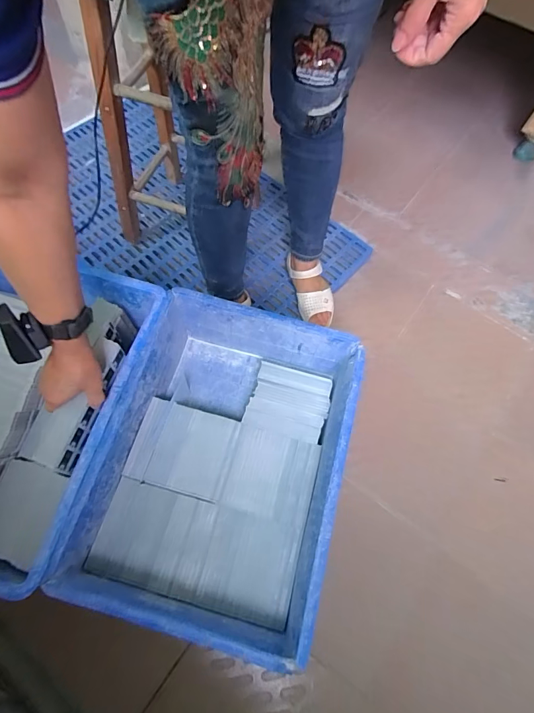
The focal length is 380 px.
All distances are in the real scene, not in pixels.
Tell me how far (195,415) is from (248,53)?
52.4 cm

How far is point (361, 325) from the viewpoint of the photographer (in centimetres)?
104.0

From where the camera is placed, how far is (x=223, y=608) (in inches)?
21.58

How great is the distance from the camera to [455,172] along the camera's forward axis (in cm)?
139.2

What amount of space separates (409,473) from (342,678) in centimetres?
42.8

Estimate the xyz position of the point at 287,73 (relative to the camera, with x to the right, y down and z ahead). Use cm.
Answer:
(3.2, -43.8, 58.3)

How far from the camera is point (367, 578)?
2.651 feet

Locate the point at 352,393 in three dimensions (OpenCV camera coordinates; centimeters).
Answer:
(13.5, 5.9, 59.4)

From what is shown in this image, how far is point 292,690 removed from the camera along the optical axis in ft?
2.266

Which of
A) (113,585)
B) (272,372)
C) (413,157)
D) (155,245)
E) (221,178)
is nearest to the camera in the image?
(113,585)

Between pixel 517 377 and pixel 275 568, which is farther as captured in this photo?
pixel 517 377

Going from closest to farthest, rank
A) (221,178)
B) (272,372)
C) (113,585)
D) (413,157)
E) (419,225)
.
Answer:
(113,585) → (221,178) → (272,372) → (419,225) → (413,157)

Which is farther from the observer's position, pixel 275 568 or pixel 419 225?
pixel 419 225

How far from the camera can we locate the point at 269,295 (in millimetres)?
1009

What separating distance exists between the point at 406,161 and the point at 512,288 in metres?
0.653

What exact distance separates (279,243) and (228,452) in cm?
65.1

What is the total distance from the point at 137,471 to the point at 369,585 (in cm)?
55.3

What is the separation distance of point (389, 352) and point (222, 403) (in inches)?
19.96

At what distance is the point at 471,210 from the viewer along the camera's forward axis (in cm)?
129.5

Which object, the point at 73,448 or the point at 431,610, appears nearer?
the point at 73,448

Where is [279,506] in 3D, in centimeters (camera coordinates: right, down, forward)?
(2.0, 24.4, 61.3)

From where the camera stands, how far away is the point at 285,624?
55.1cm

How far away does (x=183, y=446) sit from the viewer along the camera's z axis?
64.2 cm
